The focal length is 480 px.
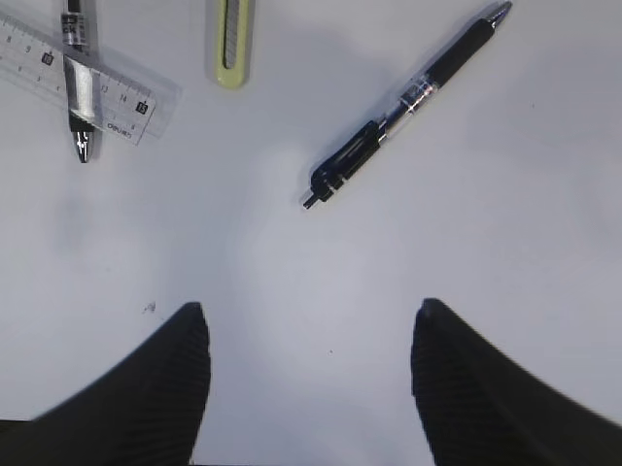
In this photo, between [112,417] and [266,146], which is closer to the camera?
[112,417]

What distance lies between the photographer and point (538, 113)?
259mm

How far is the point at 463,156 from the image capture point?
0.262 metres

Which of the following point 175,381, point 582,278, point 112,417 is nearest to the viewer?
point 112,417

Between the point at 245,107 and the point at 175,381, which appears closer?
the point at 175,381

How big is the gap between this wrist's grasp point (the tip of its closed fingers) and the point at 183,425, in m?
0.039

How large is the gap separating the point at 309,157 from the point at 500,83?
0.108m

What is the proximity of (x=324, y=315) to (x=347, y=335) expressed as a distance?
18mm

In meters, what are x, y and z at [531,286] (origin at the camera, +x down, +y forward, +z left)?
(0.041, 0.275, -0.125)

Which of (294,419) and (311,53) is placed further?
(294,419)

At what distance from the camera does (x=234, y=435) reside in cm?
28.6

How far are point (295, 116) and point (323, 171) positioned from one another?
3.3 cm

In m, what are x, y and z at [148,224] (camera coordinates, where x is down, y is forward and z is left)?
(0.005, 0.263, 0.090)

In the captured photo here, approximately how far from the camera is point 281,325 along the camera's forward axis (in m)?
0.275

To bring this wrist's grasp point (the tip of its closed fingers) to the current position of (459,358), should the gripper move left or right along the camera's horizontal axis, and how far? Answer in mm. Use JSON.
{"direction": "right", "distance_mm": 28}

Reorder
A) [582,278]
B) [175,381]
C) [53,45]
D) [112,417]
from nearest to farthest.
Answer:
[112,417] < [175,381] < [53,45] < [582,278]

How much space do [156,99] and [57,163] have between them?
0.208 ft

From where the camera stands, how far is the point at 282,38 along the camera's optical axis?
24.9cm

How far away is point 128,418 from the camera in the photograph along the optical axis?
70 millimetres

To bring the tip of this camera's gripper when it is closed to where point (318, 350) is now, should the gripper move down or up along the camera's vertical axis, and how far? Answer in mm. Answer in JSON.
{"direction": "down", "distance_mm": 54}

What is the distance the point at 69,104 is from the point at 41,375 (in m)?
0.156

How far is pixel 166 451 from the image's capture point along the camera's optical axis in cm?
8.7

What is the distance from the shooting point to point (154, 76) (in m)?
0.250

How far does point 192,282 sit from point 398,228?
0.393 feet

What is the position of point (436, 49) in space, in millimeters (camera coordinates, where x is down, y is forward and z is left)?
(-87, 252, -65)

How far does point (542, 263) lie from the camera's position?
27.3 centimetres

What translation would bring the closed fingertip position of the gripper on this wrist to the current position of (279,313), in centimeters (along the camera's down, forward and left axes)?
(3.1, 15.3, 1.8)
